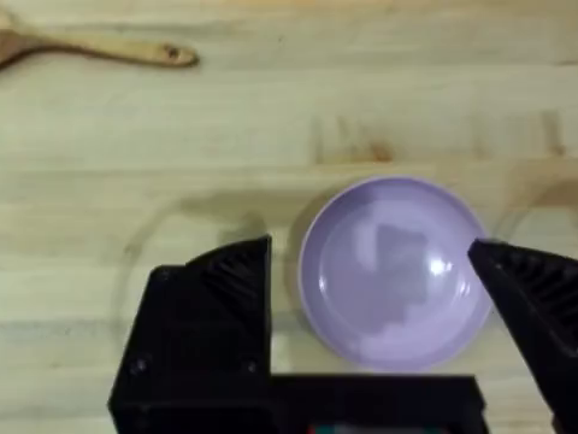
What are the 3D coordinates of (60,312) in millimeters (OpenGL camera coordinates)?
(-213, -89, -400)

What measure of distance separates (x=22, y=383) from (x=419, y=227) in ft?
1.306

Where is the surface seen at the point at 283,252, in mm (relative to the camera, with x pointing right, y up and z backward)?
(-5, -33, -411)

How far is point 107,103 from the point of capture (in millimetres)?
410

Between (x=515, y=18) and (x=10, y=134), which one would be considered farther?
(x=515, y=18)

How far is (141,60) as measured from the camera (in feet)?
1.343

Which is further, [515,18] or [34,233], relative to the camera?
[515,18]

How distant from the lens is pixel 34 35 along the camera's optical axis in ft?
1.323

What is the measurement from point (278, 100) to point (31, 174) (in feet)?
0.794

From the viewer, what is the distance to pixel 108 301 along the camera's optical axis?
15.85 inches

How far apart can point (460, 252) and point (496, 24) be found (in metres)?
0.223

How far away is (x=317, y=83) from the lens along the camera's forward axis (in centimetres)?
42.0

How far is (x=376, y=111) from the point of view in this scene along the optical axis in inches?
16.59

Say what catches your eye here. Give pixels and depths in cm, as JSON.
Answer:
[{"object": "wooden spoon", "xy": [35, 44], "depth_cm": 40.1}, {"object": "plate", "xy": [395, 271], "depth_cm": 41.4}]

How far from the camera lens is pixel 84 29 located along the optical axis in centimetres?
41.2

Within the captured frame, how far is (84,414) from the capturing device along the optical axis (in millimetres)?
398

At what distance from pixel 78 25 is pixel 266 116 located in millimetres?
199
